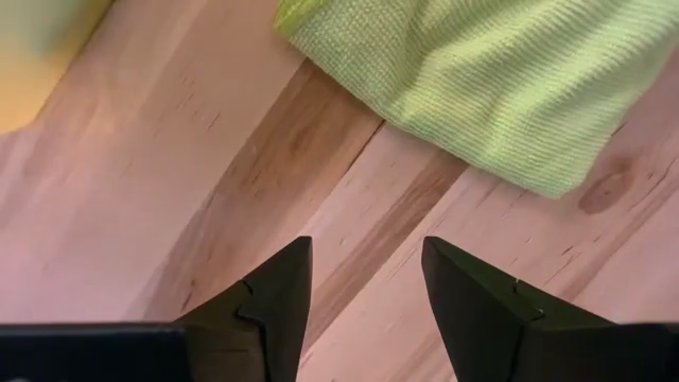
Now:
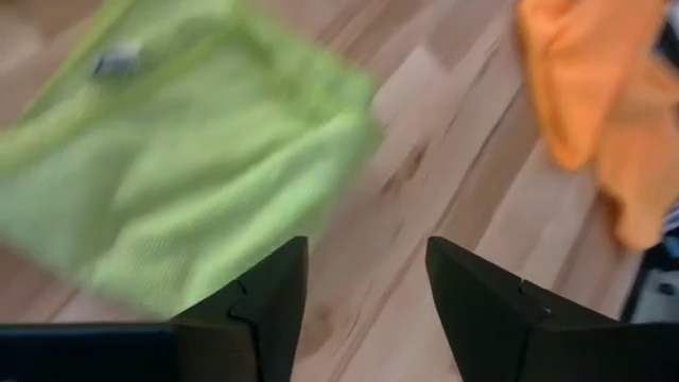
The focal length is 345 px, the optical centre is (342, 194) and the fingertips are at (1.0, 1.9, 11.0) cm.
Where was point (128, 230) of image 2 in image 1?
[439, 55]
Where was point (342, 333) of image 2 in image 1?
[642, 188]
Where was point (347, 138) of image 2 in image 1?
out of view
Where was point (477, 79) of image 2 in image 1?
out of view
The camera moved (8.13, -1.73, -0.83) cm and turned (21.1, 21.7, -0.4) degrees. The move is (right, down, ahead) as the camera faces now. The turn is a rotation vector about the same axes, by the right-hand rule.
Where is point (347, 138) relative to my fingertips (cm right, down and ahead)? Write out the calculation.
Same point in image 1: out of view, so can't triangulate
Depth ~ 17.3 cm
Right of the camera = (x - centre x) * depth / focal length = (347 - 342) * 17.3 / 345 = 0.3 cm
Down from the camera = (y - centre y) * depth / focal length = (138 - 194) * 17.3 / 345 = -2.8 cm
From the fingertips = (right, down, depth) - fingertips = (0.3, -2.8, 17.3) - (1.0, 1.9, 11.0) = (-0.7, -4.7, 6.3) cm
Between the fingers? no
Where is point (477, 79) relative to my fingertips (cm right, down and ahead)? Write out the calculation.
Same point in image 1: out of view, so can't triangulate
Depth ~ 27.3 cm
Right of the camera ~ 10.8 cm
Down from the camera ~ -9.2 cm
From the fingertips = (right, down, depth) - fingertips = (10.8, -9.2, 27.3) - (1.0, 1.9, 11.0) = (9.8, -11.1, 16.3) cm
Between the fingers? no
